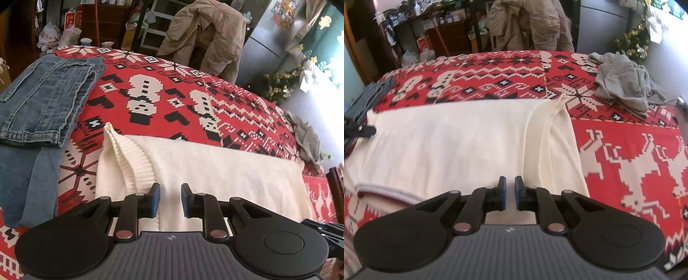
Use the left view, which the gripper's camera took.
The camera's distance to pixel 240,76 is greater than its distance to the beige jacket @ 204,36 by 62.2 centimetres.
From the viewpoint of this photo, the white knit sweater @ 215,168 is 22.2 centimetres away.
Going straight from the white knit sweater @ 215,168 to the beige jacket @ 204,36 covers 99.6 centimetres.
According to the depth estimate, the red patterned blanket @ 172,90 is 31.3 centimetres from the camera.
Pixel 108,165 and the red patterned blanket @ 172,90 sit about 21.2 centimetres from each other.
